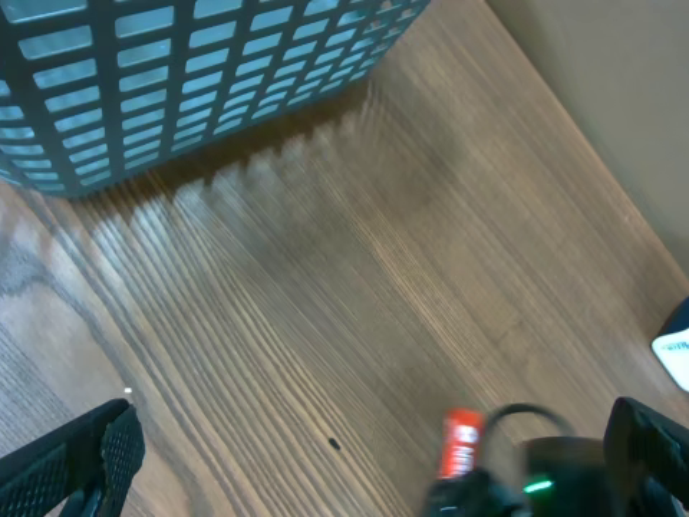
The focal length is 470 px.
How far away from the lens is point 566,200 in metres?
0.57

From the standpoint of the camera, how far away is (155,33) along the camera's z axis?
21.5 centimetres

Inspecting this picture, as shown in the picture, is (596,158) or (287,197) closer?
(287,197)

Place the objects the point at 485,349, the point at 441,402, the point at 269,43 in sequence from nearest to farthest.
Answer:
1. the point at 269,43
2. the point at 441,402
3. the point at 485,349

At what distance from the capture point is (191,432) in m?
0.36

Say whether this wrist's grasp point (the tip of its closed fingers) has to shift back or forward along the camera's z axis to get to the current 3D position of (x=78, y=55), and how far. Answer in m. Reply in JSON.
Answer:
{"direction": "forward", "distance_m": 0.107}

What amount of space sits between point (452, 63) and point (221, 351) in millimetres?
432

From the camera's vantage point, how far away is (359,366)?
1.377 ft

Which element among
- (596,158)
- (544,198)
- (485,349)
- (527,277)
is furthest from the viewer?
(596,158)

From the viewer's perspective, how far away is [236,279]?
404mm

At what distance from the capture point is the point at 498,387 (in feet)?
1.52

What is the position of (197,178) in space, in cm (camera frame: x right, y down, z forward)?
(-12.8, -7.0, 41.6)

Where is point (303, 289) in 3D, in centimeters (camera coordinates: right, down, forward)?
(-3.6, 2.8, 42.2)

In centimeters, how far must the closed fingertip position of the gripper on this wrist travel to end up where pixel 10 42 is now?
18.8

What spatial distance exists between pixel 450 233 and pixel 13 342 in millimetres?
388

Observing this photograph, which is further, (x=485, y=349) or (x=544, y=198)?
(x=544, y=198)

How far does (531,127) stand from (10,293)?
0.57 m

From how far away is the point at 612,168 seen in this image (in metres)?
0.62

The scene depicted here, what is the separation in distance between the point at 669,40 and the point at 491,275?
1.122 ft

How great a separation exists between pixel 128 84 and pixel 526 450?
0.29 metres

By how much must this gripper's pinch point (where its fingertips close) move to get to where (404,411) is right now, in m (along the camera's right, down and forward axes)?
(0.050, 0.106, 0.328)

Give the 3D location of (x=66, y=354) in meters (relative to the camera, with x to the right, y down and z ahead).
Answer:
(-0.201, 0.069, 0.348)

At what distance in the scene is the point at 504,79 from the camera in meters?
0.59

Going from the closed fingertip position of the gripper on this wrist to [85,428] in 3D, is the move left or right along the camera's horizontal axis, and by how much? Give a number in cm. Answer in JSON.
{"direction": "left", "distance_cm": 4.9}

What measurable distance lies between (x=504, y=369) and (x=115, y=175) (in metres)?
0.40

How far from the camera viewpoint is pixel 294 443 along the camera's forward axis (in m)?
0.38

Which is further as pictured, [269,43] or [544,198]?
[544,198]
